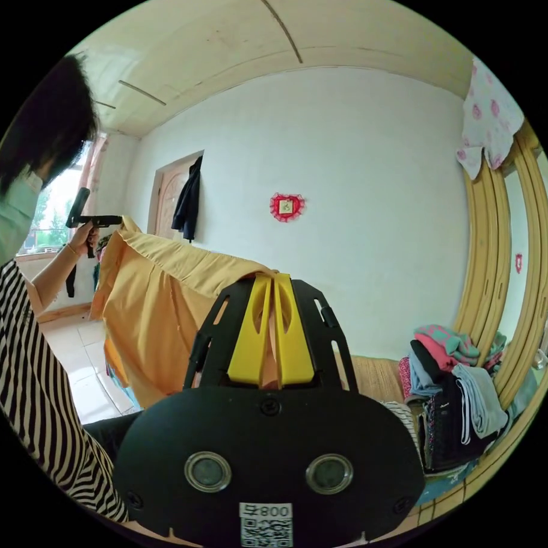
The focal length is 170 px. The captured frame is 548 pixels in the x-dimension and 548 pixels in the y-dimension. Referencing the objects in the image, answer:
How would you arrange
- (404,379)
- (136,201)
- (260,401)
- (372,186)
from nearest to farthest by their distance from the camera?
(260,401), (404,379), (372,186), (136,201)

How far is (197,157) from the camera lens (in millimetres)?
2124

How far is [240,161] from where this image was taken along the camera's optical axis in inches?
68.59

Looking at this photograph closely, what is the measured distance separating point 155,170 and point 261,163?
247.8cm

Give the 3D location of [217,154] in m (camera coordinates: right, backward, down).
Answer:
(-0.747, -1.867, -1.600)

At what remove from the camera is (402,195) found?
115.9cm

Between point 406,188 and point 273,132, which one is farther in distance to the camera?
point 273,132

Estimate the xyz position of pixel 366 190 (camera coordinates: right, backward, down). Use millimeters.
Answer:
(830, -1290, -756)

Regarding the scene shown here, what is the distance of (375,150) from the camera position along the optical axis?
46.75 inches

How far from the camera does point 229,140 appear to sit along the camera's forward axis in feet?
5.85

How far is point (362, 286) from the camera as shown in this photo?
4.515 feet

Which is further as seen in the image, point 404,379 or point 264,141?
point 264,141

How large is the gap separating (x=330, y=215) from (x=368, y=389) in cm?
148.8

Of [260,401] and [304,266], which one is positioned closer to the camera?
[260,401]

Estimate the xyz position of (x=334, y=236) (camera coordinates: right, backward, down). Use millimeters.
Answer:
(544, -1450, -339)

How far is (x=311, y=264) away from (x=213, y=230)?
1237 mm

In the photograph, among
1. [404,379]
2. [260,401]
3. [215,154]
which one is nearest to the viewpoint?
[260,401]

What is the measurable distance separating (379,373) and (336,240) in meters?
1.24

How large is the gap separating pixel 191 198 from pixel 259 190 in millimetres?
969

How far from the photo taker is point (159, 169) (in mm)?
2465

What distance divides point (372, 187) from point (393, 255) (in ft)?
2.10

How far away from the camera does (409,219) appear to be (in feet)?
3.80

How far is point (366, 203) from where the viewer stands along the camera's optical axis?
4.280 feet
